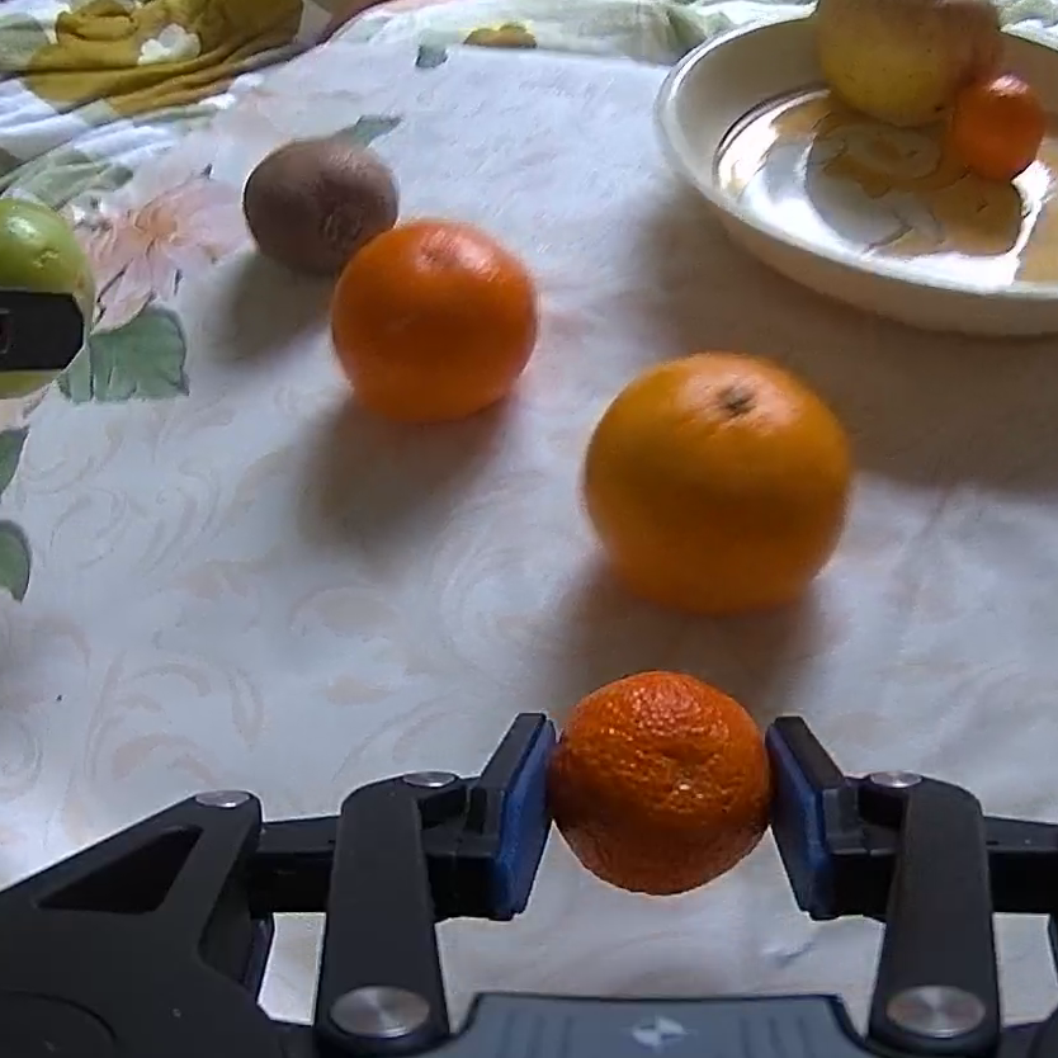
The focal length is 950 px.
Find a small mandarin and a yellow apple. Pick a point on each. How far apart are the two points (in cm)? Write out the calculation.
Small mandarin: at (661, 797), depth ≈ 11.9 cm
Yellow apple: at (905, 39), depth ≈ 29.0 cm
Gap in the image plane ≈ 22.0 cm
Depth gap = 29.0 - 11.9 = 17.1 cm
Total distance = √(gap in the image plane² + depth gap²) = √(22.0² + 17.1²) = 27.9 cm
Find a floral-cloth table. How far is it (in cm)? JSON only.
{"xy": [261, 598], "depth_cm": 22.3}
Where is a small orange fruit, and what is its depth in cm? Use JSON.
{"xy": [1000, 124], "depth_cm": 28.8}
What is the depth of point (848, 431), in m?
0.247
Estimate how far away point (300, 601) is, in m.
0.222
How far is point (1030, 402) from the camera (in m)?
0.250
